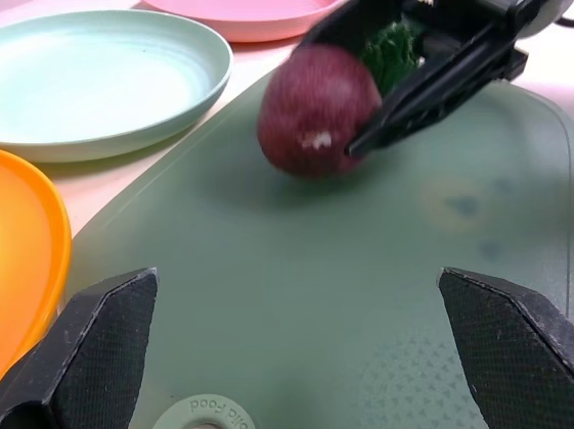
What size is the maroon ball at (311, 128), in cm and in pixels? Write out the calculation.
Physical size ≈ 6.1 cm
Opposite edges: (294, 175), (341, 49)
Size in the image = √((341 - 294)² + (175 - 49)²) = 134 px
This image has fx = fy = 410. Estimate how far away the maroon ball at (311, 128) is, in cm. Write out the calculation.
Depth = focal length × physical size / size in the image = 410 × 6.1 / 134 = 18.7 cm
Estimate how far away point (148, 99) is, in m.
0.282
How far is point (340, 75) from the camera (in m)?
0.178
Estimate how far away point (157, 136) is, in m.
0.239
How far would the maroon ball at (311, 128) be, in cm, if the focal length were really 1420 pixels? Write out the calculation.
Depth = focal length × physical size / size in the image = 1420 × 6.1 / 134 = 64.6 cm
